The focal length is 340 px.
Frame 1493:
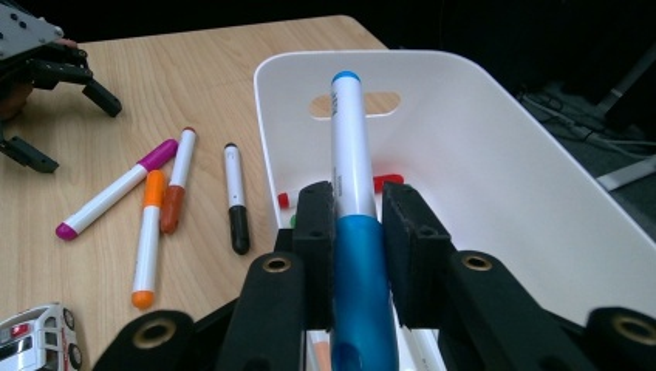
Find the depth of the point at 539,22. 1.329 m
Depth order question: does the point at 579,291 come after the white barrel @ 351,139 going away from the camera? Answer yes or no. yes
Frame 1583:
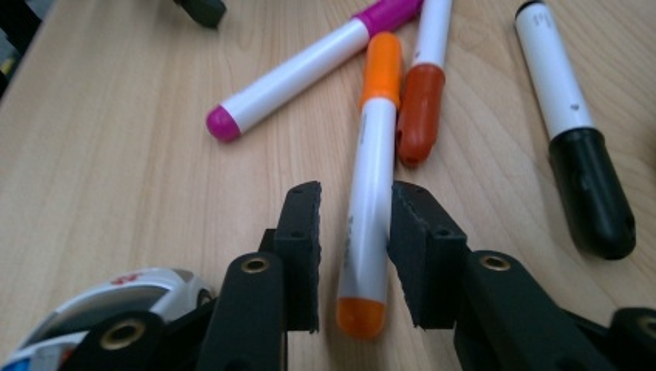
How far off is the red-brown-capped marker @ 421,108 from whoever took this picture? 0.131 m
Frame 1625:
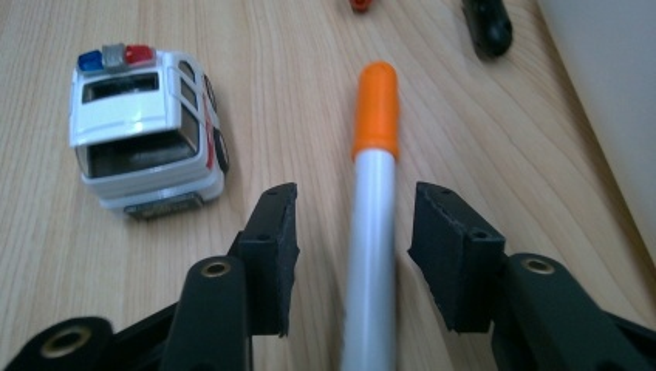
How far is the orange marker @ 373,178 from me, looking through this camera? 0.117 m
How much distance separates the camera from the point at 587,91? 0.135 m
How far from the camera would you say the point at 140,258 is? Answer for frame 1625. 0.112 m
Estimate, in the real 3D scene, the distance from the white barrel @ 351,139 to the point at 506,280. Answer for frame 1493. 0.098 m
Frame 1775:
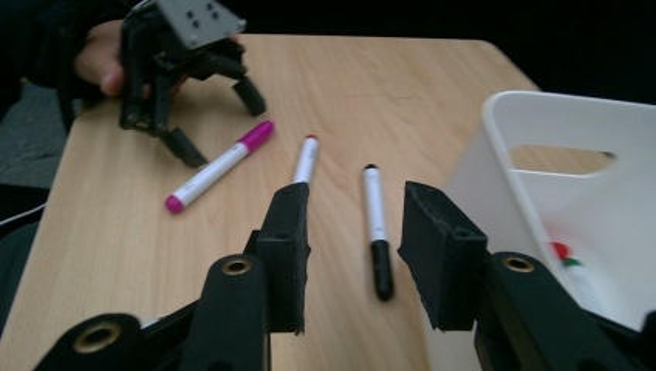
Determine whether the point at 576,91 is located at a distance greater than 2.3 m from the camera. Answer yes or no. no
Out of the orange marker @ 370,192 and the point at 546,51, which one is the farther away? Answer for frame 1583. the point at 546,51
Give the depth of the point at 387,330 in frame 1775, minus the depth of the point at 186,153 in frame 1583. 0.096 m
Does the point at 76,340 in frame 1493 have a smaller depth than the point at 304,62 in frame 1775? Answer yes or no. yes
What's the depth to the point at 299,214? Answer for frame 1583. 0.078 m
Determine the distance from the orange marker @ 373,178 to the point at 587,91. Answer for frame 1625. 0.098 m
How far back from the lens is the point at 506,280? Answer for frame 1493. 0.064 m
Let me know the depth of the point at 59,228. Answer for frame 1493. 0.274 m
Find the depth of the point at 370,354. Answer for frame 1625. 0.093 m
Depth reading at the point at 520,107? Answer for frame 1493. 0.231 m
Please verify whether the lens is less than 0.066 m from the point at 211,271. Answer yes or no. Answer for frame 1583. no
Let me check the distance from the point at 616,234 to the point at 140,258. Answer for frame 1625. 0.169 m
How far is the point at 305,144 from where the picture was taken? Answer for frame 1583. 0.146 m
